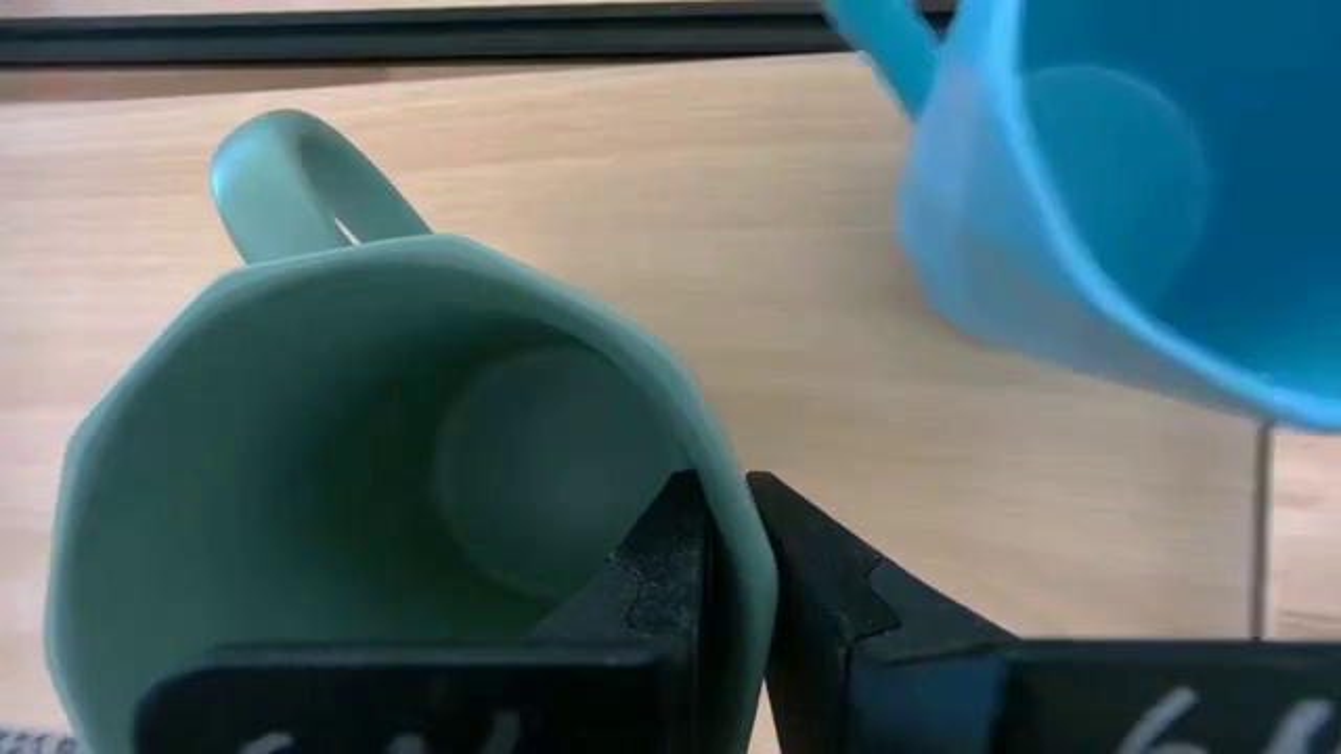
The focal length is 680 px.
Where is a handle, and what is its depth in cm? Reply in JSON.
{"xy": [309, 200], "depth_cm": 10.9}
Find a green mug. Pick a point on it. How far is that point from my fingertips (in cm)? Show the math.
Where the fingertips would meet: at (728, 496), depth ≈ 10.9 cm
Green mug: at (388, 440), depth ≈ 14.4 cm
Ahead = object depth - fingertip depth = 14.4 - 10.9 = 3.5 cm
Right of the fingertips ≈ -6.9 cm
Down from the fingertips ≈ -0.6 cm
Distance = √(ahead² + right² + down²) = √(3.5² + (-6.9)² + (-0.6)²) = 7.8 cm
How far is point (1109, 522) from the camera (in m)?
0.173
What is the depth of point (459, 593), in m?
0.147
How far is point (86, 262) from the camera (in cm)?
21.3
